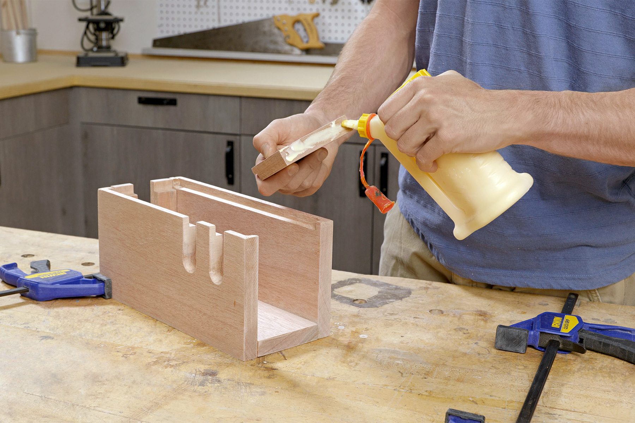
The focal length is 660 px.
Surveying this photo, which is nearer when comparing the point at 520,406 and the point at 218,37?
the point at 520,406

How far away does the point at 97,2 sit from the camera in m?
2.91

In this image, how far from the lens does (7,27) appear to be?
9.16 feet

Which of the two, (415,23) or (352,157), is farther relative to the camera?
(352,157)

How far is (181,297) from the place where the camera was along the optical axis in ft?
2.77

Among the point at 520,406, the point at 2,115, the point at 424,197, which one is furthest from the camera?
the point at 2,115

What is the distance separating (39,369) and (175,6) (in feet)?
8.04

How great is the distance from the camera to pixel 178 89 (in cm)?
238

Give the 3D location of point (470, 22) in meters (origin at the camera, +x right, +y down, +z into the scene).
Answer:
(0.23, -0.29, 1.01)

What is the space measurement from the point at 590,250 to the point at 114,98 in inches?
77.6

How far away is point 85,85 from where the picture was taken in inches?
99.1

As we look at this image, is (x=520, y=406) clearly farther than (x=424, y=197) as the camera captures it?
No

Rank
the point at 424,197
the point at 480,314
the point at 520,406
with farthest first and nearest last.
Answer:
the point at 424,197
the point at 480,314
the point at 520,406

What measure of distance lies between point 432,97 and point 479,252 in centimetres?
39

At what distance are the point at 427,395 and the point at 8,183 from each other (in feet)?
6.79

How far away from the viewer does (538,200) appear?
1010 mm

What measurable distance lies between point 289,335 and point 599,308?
0.45m

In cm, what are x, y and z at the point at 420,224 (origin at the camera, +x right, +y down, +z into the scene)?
(17, 2, 113)

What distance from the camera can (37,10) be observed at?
311cm

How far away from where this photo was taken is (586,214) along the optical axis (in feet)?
3.28

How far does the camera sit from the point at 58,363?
0.75 metres

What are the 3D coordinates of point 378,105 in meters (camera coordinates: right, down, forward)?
(0.11, -0.19, 1.21)

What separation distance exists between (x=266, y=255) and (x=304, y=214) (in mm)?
93
